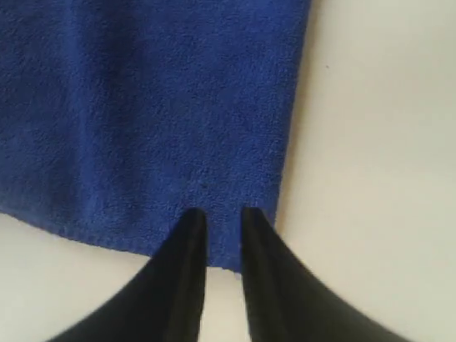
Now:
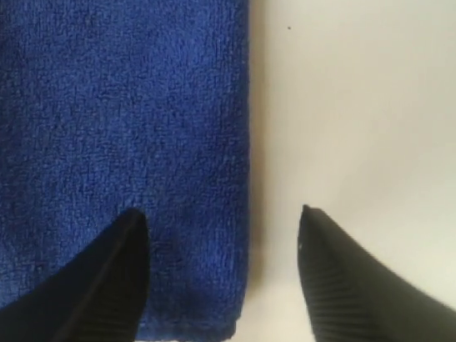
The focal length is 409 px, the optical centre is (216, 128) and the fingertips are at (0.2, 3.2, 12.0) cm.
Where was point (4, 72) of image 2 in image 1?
[132, 70]
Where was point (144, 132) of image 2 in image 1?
[217, 125]
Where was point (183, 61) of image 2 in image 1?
[252, 80]
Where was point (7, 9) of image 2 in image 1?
[139, 27]
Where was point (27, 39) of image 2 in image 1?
[150, 50]
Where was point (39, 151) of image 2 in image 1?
[145, 127]
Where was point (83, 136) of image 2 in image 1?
[176, 121]
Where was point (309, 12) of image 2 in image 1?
[343, 57]
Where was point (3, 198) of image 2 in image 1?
[119, 155]
